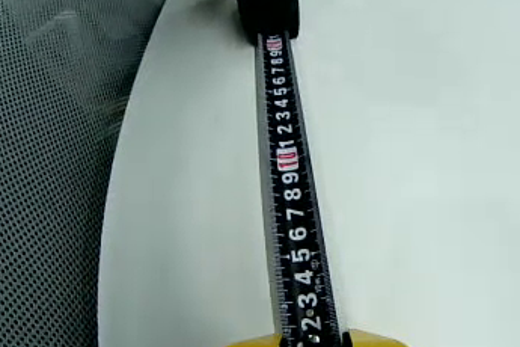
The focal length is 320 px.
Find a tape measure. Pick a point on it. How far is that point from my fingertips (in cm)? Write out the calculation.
Where the fingertips would meet: pixel (315, 332), depth ≈ 12.5 cm
Tape measure: pixel (302, 290), depth ≈ 13.2 cm
Ahead = object depth - fingertip depth = 13.2 - 12.5 = 0.7 cm
Right of the fingertips ≈ -0.6 cm
Down from the fingertips ≈ -1.7 cm
Total distance = √(ahead² + right² + down²) = √(0.7² + (-0.6)² + (-1.7)²) = 1.9 cm
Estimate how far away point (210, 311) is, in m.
0.139
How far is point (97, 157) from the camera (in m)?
0.202
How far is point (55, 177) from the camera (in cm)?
16.3
